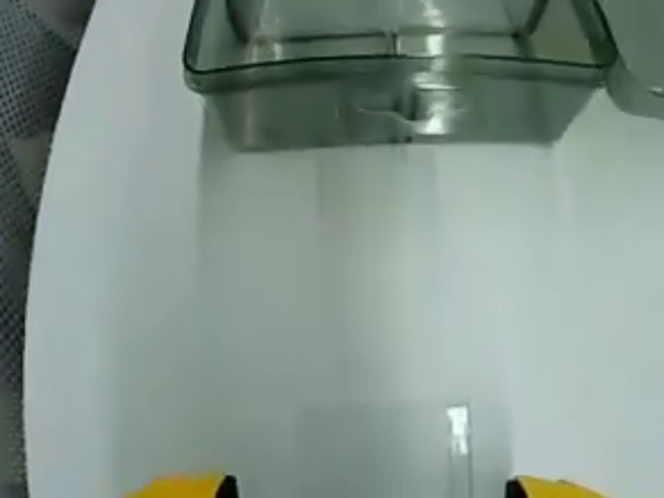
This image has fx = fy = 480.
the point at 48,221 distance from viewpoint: 6.2 inches
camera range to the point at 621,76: 4.3 inches
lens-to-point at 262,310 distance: 5.6 inches
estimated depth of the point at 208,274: 5.8 inches
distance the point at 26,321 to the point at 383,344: 5.0 inches
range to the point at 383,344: 5.3 inches
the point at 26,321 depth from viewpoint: 5.8 inches
